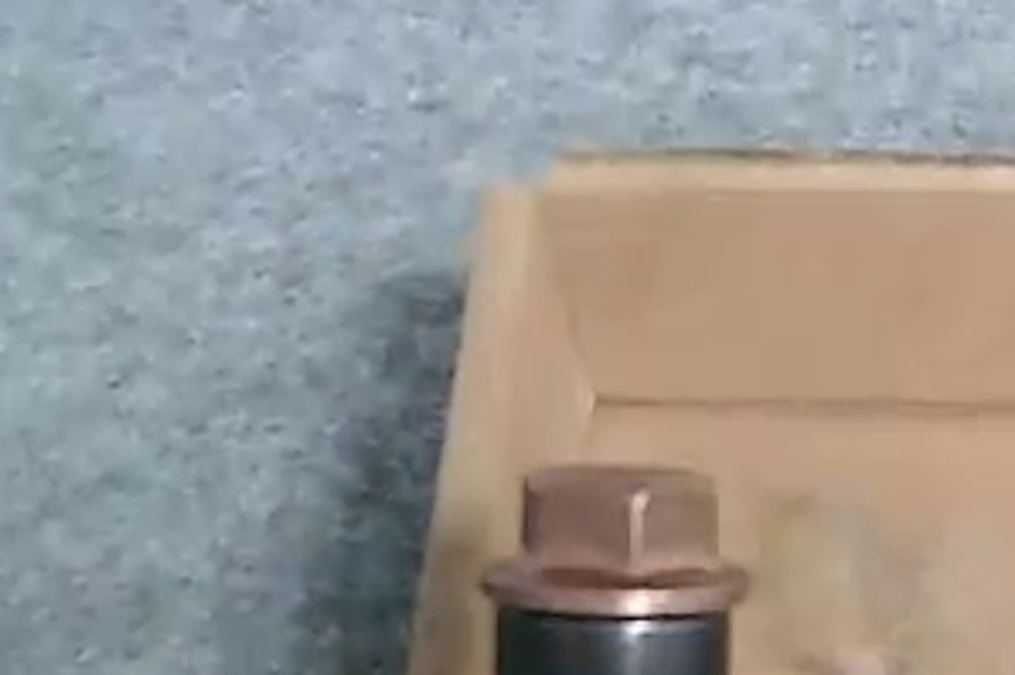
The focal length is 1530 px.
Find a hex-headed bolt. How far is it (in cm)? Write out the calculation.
Pixel: (618, 536)
Edges: (614, 465), (614, 615)
Size in the image = 615 - 465 = 150 px
Actual size ≈ 1.1 cm
Distance from the camera = focal length * actual size / size in the image = 1530 * 1.1 / 150 = 11.2 cm
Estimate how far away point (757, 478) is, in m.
0.201
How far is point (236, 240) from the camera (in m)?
0.230
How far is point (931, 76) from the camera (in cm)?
25.3
